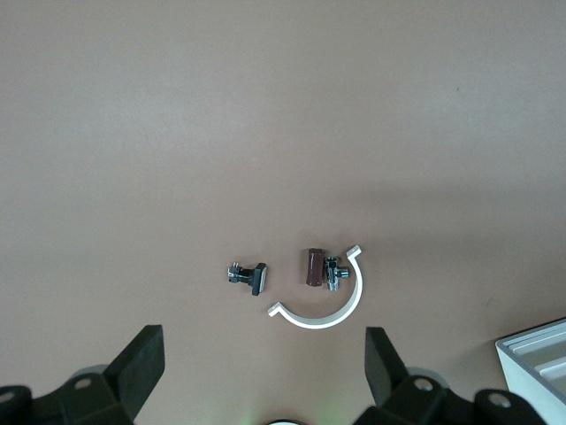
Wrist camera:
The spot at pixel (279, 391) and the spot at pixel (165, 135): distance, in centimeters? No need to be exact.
52
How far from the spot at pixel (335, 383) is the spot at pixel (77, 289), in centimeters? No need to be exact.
51
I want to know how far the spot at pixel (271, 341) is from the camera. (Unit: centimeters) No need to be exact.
64
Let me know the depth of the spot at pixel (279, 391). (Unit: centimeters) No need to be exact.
66
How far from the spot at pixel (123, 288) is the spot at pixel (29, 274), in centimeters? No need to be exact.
17
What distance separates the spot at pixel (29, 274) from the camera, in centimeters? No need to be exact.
61
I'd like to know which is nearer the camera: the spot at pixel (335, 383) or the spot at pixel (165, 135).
spot at pixel (165, 135)
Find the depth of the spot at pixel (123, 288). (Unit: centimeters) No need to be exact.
62
